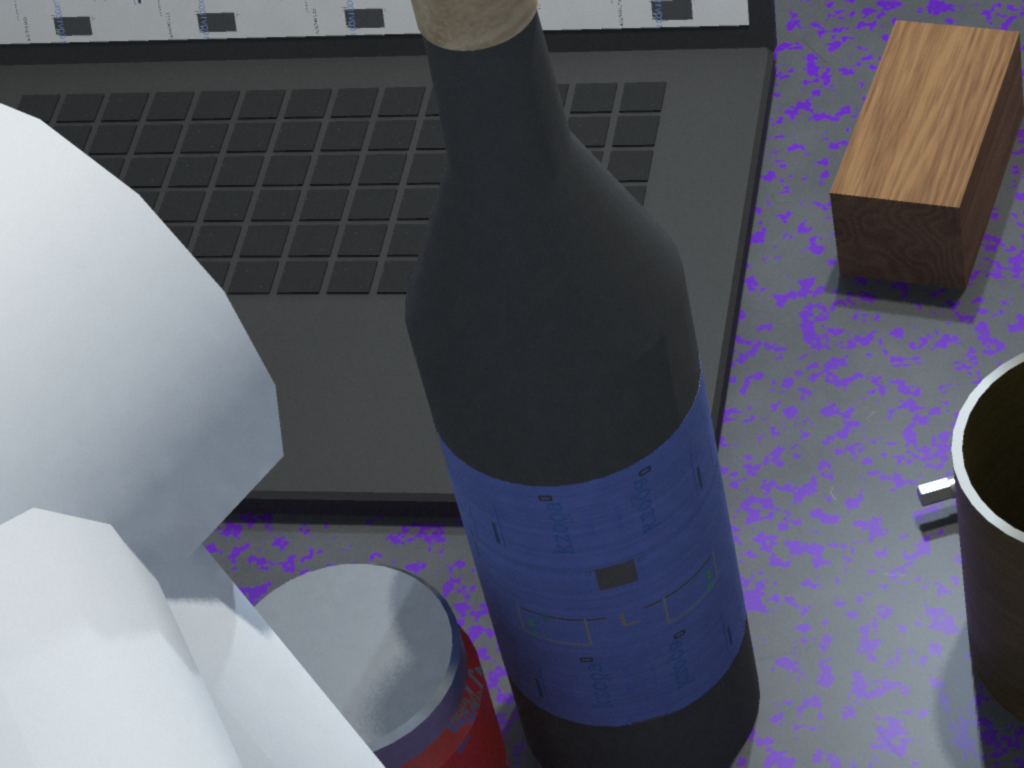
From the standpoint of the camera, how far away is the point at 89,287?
511 millimetres

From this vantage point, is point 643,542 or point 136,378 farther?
point 643,542

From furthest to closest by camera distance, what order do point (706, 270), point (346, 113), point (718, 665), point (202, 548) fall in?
point (346, 113) > point (706, 270) > point (718, 665) > point (202, 548)

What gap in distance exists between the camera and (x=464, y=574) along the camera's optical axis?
3.053 ft

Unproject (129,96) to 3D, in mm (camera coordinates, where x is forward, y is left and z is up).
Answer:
(1111, 152, 114)

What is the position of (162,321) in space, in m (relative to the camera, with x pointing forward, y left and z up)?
(0.517, 0.065, 0.012)

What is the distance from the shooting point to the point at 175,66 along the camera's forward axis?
112.1cm

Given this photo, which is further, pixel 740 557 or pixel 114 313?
pixel 740 557

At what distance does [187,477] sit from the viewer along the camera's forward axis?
52.6cm

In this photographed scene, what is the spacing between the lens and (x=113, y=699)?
0.483m

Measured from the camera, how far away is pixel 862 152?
3.204 feet

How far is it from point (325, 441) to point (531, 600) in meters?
0.192

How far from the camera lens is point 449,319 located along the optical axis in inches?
28.55

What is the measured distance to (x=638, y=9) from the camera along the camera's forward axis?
3.512ft

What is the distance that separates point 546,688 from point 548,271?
0.166 meters

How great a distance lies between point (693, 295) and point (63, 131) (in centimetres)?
27.8

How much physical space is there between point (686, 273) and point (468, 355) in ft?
0.912
